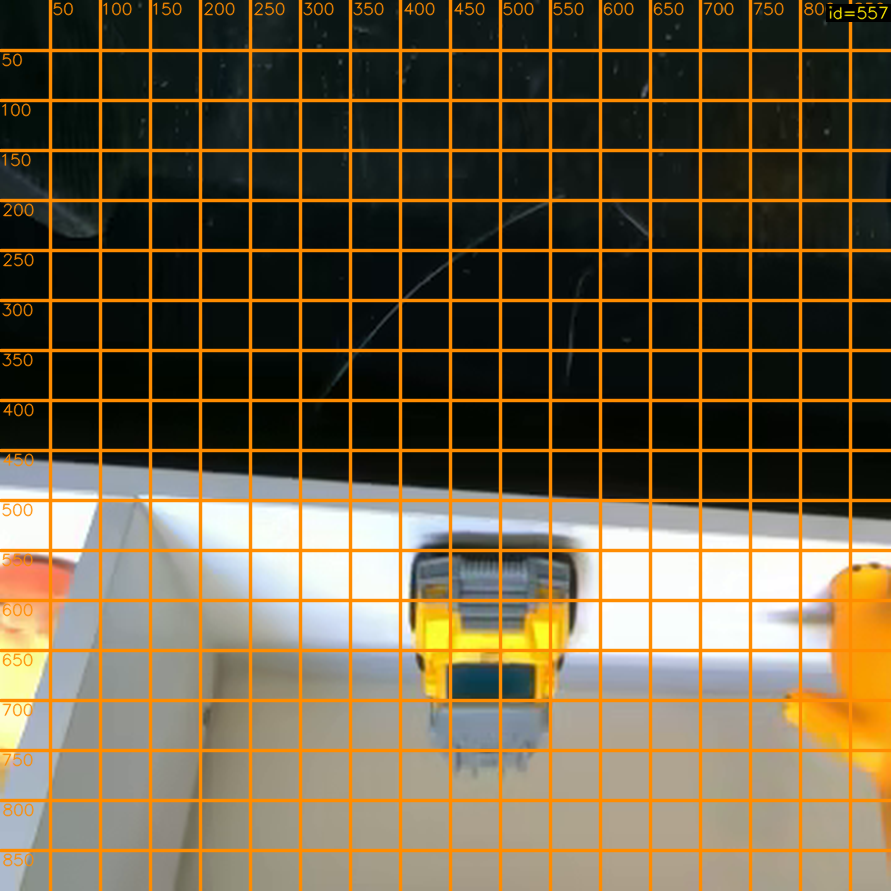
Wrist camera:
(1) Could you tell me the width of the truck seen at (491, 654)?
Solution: Around 5.2 cm, I'd say.
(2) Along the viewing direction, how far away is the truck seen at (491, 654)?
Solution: Close to 28.3 cm.
